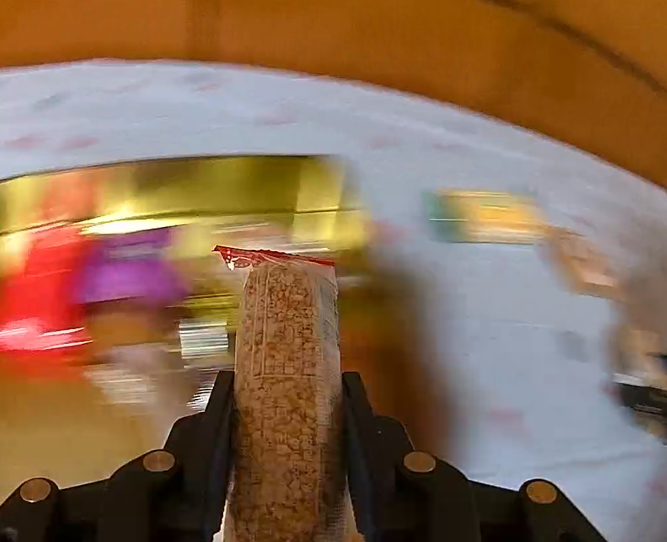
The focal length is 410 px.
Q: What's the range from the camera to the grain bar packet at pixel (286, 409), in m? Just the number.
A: 0.094
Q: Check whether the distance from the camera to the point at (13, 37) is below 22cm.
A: Nope
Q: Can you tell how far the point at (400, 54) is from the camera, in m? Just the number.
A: 0.446
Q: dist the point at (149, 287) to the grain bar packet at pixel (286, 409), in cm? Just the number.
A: 14.2
